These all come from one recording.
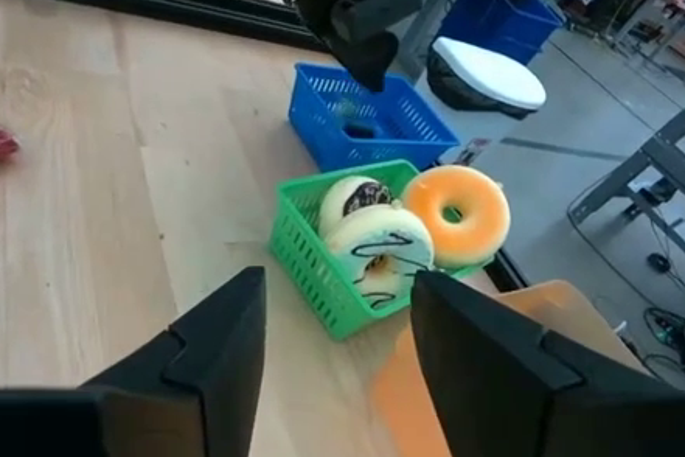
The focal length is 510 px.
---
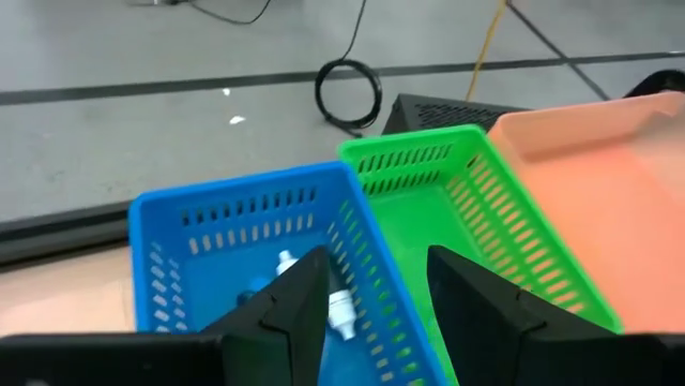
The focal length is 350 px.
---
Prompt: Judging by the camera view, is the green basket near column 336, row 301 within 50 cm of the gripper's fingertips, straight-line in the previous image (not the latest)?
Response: Yes.

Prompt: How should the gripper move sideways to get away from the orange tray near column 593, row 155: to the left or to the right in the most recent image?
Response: left

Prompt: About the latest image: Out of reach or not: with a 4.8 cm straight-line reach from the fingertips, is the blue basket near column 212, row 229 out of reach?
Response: Yes.

